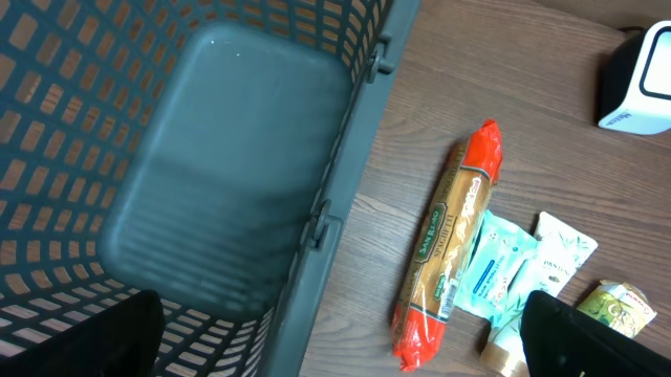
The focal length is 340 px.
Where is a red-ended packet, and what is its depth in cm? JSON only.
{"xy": [446, 246], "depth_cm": 40.2}
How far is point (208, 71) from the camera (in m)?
0.45
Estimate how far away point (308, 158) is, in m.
0.44
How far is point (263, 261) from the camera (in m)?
0.42
